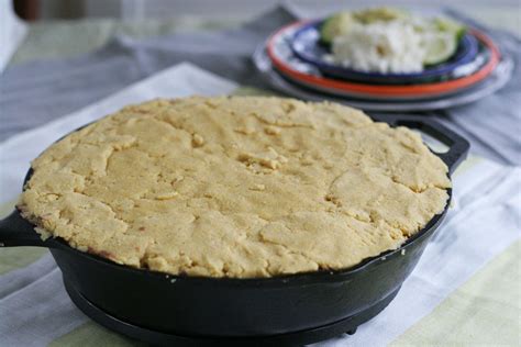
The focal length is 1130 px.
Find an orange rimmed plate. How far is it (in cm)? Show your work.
Location: (367, 89)
Opposite edges: (273, 63), (481, 80)
Size in pixels = √((481 - 273)² + (80 - 63)²) = 209 px
Real size ≈ 19.3 cm
Distance = focal length × real size / size in pixels = 1130 × 19.3 / 209 = 104.3 cm
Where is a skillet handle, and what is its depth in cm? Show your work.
Location: (438, 134)
Opposite edges: (375, 116), (466, 155)
Size in pixels = √((466 - 375)² + (155 - 116)²) = 99 px
Real size ≈ 7.5 cm
Distance = focal length × real size / size in pixels = 1130 × 7.5 / 99 = 85.6 cm
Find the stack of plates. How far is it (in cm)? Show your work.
Location: (376, 89)
Opposite edges: (255, 65), (506, 80)
Size in pixels = √((506 - 255)² + (80 - 65)²) = 251 px
Real size ≈ 23.2 cm
Distance = focal length × real size / size in pixels = 1130 × 23.2 / 251 = 104.4 cm
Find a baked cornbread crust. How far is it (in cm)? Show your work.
Location: (236, 186)
Opposite edges: (25, 189), (447, 186)
Size in pixels = √((447 - 25)² + (189 - 186)²) = 422 px
Real size ≈ 29.0 cm
Distance = focal length × real size / size in pixels = 1130 × 29.0 / 422 = 77.7 cm
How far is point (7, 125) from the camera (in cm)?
102.0
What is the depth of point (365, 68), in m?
1.03
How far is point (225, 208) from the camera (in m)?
0.76
